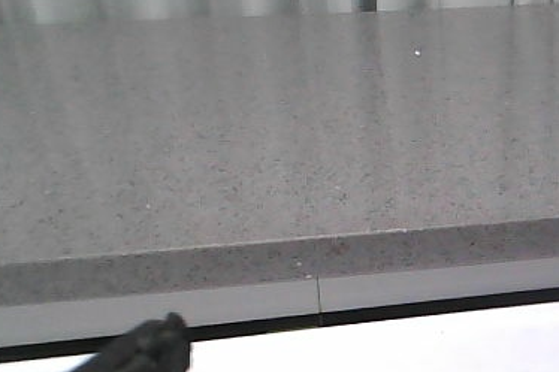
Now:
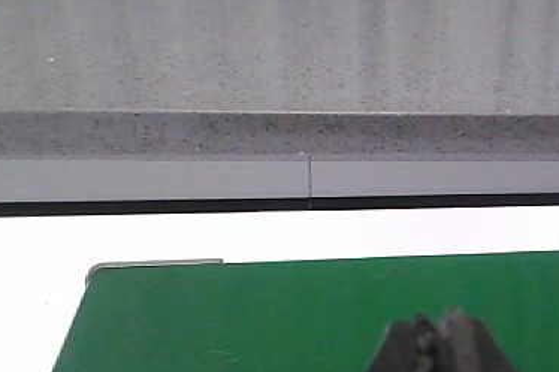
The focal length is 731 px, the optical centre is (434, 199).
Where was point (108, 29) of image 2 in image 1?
[104, 144]
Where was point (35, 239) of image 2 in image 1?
out of view
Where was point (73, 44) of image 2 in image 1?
[69, 167]
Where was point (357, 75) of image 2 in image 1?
[360, 181]
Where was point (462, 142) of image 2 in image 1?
[472, 251]
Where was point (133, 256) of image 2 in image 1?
out of view
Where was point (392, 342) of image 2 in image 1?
on the gripper
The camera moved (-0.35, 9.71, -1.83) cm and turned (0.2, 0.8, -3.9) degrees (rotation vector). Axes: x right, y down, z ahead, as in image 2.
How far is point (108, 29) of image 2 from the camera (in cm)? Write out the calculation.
In image 1: (104, 144)
Lens distortion: small
Without the rotation = (104, 144) rotated by (-0.2, -0.8, 3.9) degrees = (96, 123)
Disparity in y = 123 - 29 = 94 px
Pixels from centre = 123 - 199 = -76 px
Depth = (focal length · move down - pixels from centre · move ahead) / disparity = (731 · 9.71 - (-76) · (-1.83)) / 94 = (7098.01 - 139.08) / 94 = 6958.93 / 94 = 74.0 cm
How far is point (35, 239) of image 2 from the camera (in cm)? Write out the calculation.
In image 1: out of view, so can't triangulate
Depth by eye ≈ 58.8 cm
